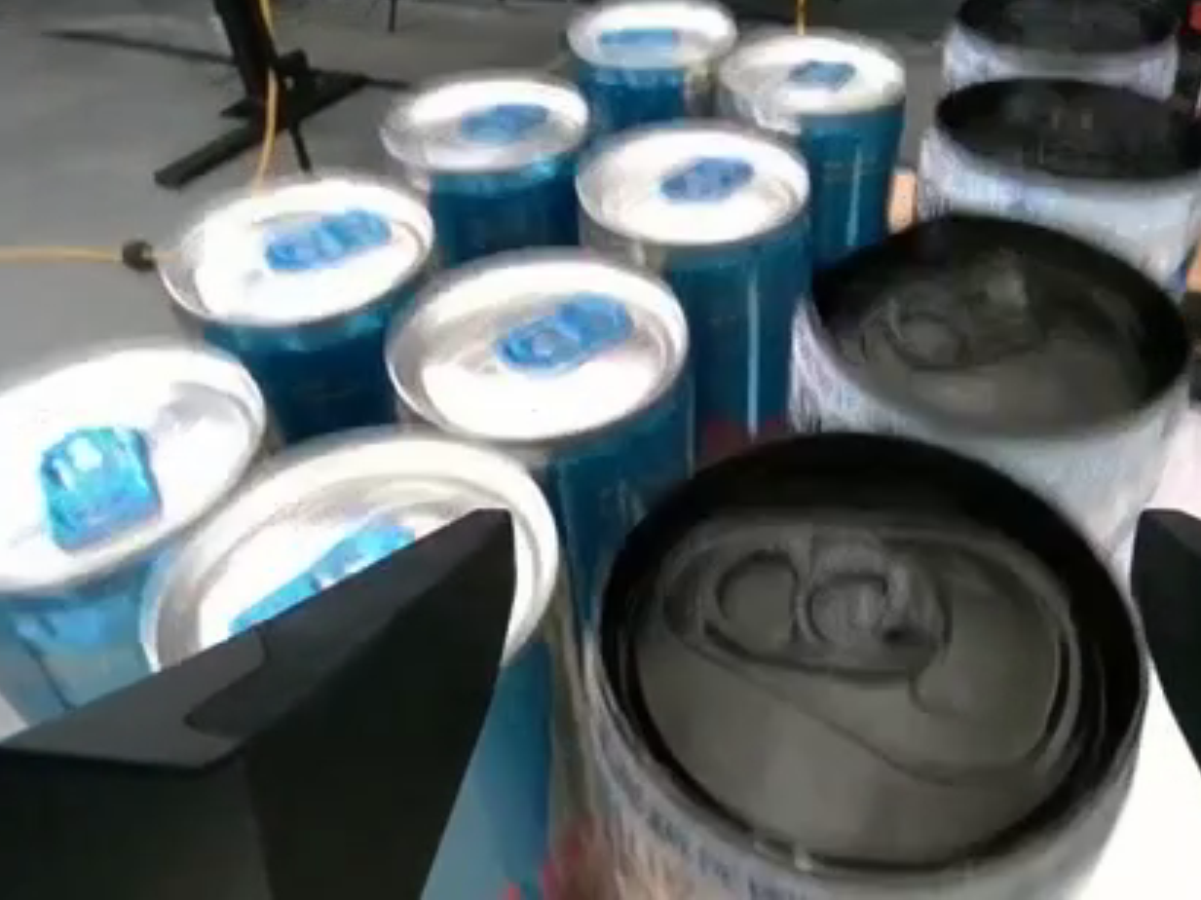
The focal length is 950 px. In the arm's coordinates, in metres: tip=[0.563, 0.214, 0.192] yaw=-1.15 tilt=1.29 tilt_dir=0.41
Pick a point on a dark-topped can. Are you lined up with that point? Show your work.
Dark-topped can: at (851, 615)
Where the gripper would land if it went straight down: (815, 548)
Error right in the image ~ 0.002 m
Error up in the image ~ -0.015 m
Image right, in the arm's axes = (cos(yaw), sin(yaw)) = (cos(-1.15), sin(-1.15)) = (0.408, -0.913)
Image up, in the arm's axes = (-sin(yaw), cos(yaw)) = (0.913, 0.408)
Move = error right * image right + error up * image up = 0.002 * (0.408, -0.913) + (-0.015) * (0.913, 0.408) = (-0.013, -0.008) m
Goal = tip + move = (0.563, 0.214) + (-0.013, -0.008) = (0.550, 0.206) m
Length of the move = sqrt((-0.013)**2 + (-0.008)**2) = 0.015 m
Lined up (within 0.02 m)? 0.015 < 0.02, so yes
